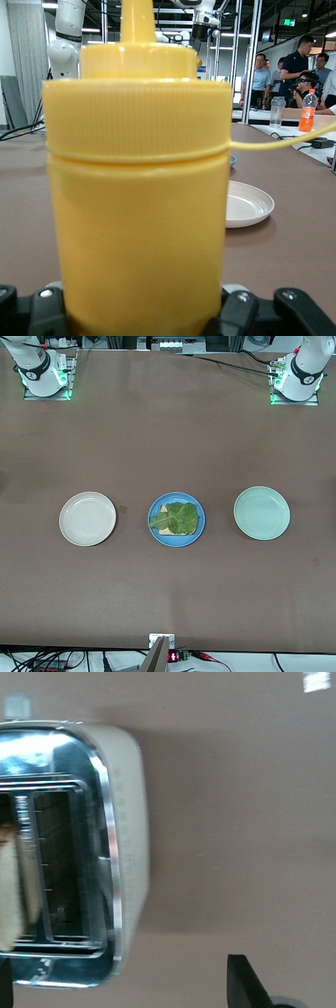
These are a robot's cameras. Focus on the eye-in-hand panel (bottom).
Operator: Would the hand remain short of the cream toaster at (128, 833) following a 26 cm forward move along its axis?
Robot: no
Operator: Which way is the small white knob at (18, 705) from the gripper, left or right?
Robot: Left for the small white knob at (18, 705).
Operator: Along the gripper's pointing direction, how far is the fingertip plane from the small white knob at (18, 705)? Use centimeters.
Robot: Looks like 32.0 cm.
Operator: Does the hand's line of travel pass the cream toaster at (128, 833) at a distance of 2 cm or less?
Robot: no
